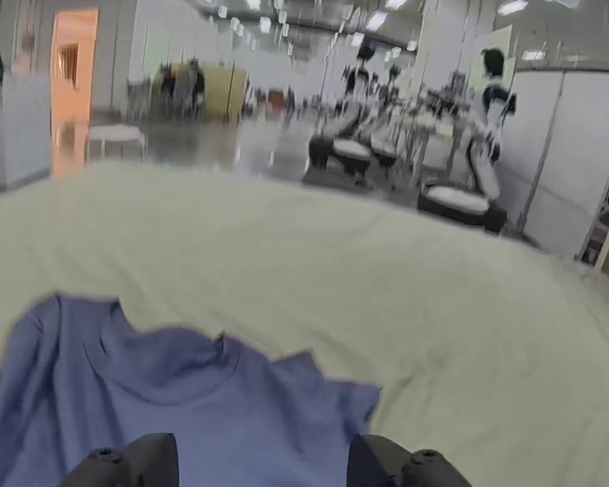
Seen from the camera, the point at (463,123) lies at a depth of 2.402 meters.
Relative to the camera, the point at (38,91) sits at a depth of 1.986 meters.
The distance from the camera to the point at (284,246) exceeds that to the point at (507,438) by 0.343 meters.
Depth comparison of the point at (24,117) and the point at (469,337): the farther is the point at (24,117).
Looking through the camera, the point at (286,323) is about 0.424 meters away.
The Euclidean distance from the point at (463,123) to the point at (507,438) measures 2.547 meters.
